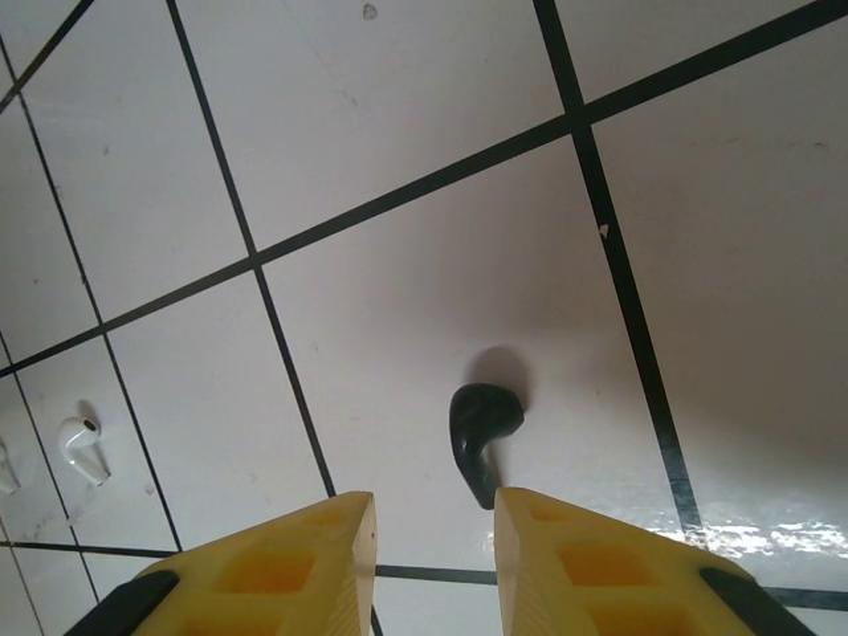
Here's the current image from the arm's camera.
Input: To stretch a string straight from the camera to one object, which needs the shorter string, the white stemmed earbud at [84, 444] or the small black stemmed earbud at [478, 423]?
Output: The small black stemmed earbud.
Input: If the arm drove the camera straight at either of the white stemmed earbud at [84, 444] or the small black stemmed earbud at [478, 423] at the same speed, which would leave more time to stop before impact?
Output: The white stemmed earbud.
Input: With image x growing to the right, if the target is the white stemmed earbud at [84, 444] and the gripper is at the small black stemmed earbud at [478, 423], is the error (target x minus gripper x) positive or negative?
Output: Negative.
Input: If the arm is centered on the small black stemmed earbud at [478, 423] and needs to be centered on the white stemmed earbud at [84, 444], does it move left or right in the camera view?
Output: Left.
